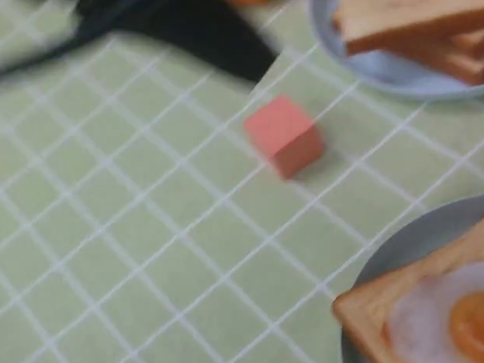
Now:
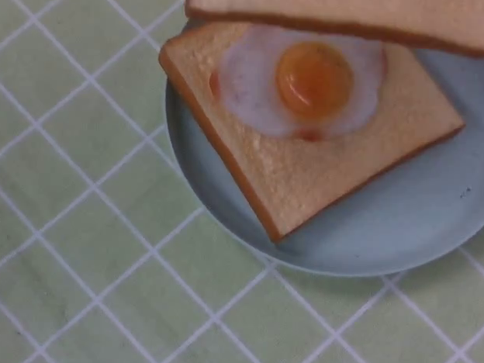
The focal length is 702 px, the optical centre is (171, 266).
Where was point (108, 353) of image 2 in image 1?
out of view
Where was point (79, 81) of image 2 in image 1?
[262, 329]
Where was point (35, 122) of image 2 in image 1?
out of view
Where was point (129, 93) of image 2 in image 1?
[310, 337]
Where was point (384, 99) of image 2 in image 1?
out of view
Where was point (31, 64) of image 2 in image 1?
[223, 313]
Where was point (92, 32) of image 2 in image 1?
[276, 283]
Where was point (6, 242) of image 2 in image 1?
out of view
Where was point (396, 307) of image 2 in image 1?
out of view
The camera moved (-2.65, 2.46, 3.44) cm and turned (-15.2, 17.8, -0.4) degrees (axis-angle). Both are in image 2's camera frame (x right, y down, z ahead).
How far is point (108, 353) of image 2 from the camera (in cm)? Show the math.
In image 1: out of view, so can't triangulate
Depth ≈ 36.0 cm
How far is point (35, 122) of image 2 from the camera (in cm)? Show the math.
In image 1: out of view, so can't triangulate
Depth ≈ 38.5 cm
